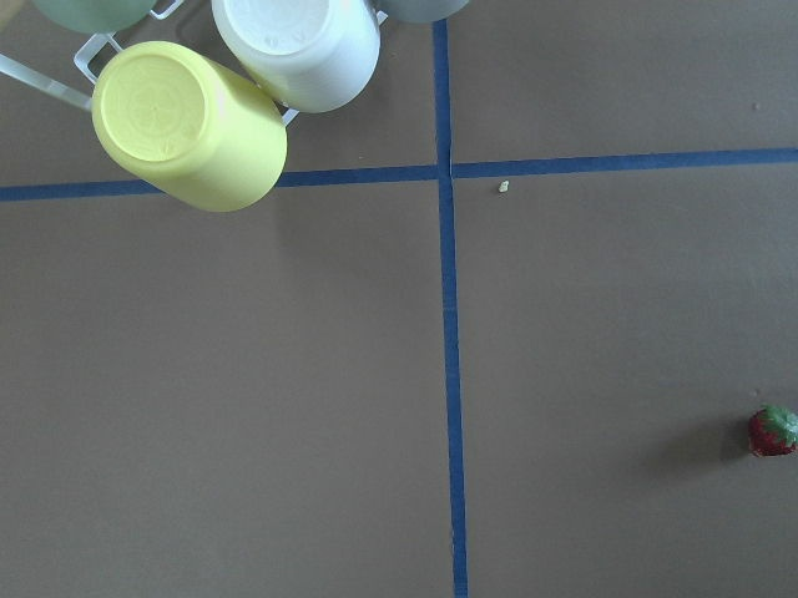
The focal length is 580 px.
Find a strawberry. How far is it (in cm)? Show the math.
Pixel: (774, 424)
Edge pixels: (773, 406), (773, 455)
Apparent span = 455 - 406 = 49 px
Actual span ≈ 3.1 cm
Depth = focal length × actual span / apparent span = 580 × 3.1 / 49 = 36.7 cm
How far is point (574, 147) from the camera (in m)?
0.39
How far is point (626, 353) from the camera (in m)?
0.40
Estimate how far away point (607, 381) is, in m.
0.40
